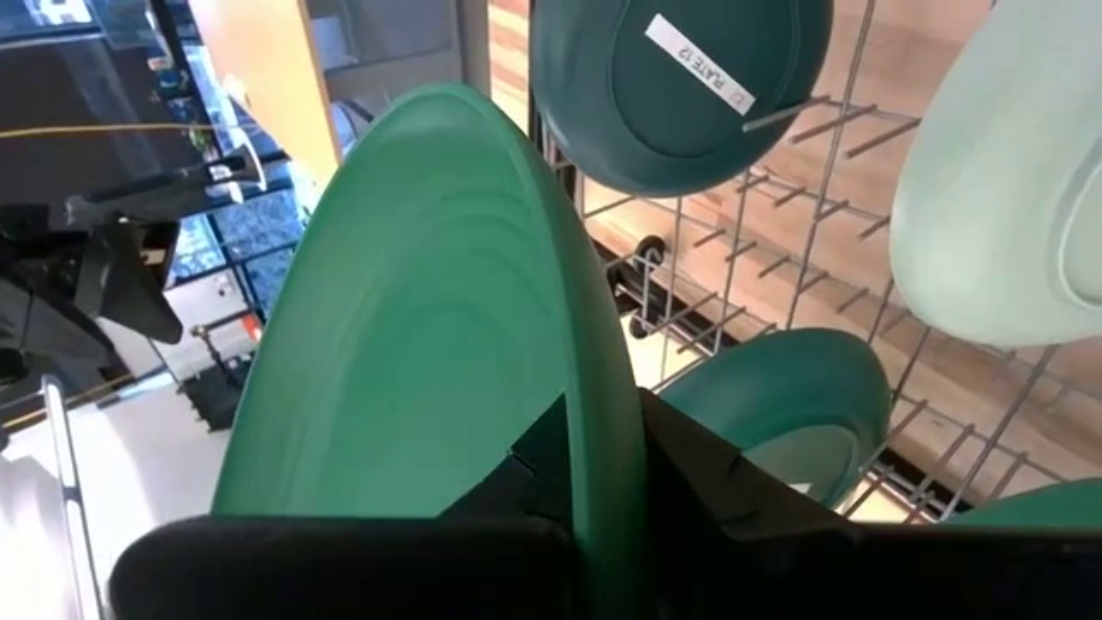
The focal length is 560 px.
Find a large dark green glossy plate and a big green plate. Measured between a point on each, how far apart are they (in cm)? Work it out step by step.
Large dark green glossy plate: at (648, 131), depth ≈ 34.1 cm
Big green plate: at (786, 395), depth ≈ 34.1 cm
Offset in the image plane ≈ 18.2 cm
Depth offset = 34.1 - 34.1 = 0.0 cm
Total distance = √(offset in the image plane² + depth offset²) = √(18.2² + 0.0²) = 18.2 cm
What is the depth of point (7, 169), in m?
3.136
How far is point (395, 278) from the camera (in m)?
0.205
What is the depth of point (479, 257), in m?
0.171
